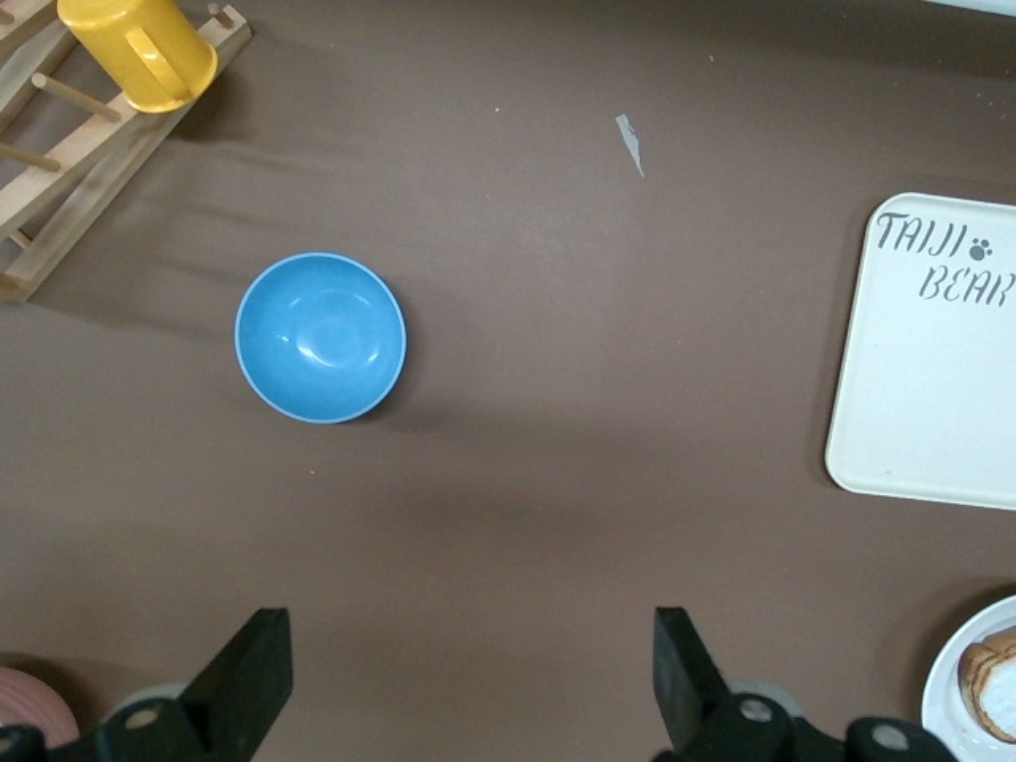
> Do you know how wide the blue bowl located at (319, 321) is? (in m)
0.136 m.
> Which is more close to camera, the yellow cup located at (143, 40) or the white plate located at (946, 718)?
The yellow cup.
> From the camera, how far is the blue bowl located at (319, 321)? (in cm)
52.2 cm.
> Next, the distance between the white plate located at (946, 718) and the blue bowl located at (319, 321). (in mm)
684 mm.
